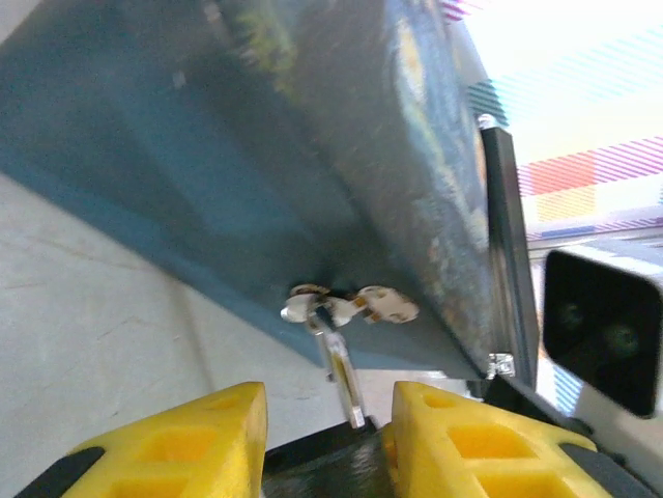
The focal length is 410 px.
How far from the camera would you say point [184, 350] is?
13 centimetres

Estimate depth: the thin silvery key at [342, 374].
10 centimetres

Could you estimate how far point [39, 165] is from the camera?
8 centimetres

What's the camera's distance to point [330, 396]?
20 centimetres

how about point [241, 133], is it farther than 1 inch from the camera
Yes

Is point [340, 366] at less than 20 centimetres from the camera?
Yes

